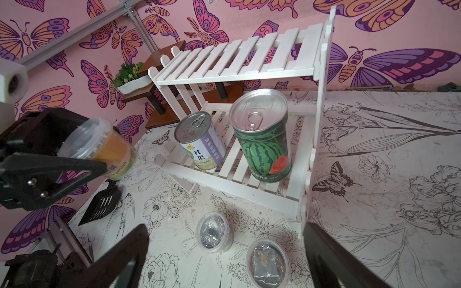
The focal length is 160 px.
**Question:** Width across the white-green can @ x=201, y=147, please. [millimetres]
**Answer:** I'd put it at 64 millimetres.

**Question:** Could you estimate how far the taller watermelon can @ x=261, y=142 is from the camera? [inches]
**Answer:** Its depth is about 7.7 inches.

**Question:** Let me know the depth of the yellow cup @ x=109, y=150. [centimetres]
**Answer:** Maybe 20.7 centimetres.

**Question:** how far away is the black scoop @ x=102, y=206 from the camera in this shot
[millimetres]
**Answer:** Depth: 553 millimetres.

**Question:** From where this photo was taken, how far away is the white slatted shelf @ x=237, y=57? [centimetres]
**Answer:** It's roughly 25.0 centimetres from the lens.

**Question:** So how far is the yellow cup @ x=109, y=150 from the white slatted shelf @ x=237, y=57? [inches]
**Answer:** I'd say 8.5 inches.

